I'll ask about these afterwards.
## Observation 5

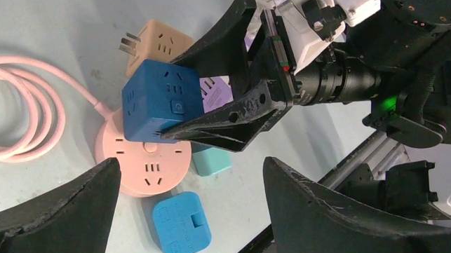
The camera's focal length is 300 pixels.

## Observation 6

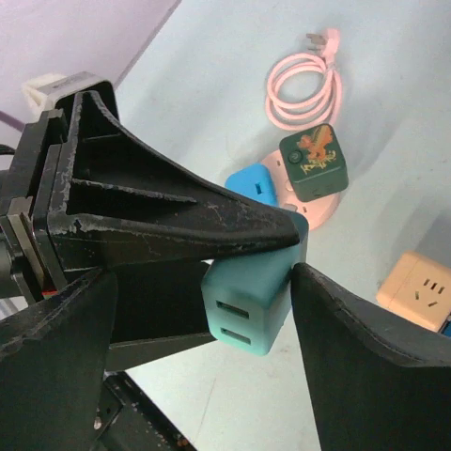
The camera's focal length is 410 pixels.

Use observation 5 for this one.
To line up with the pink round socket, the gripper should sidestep left.
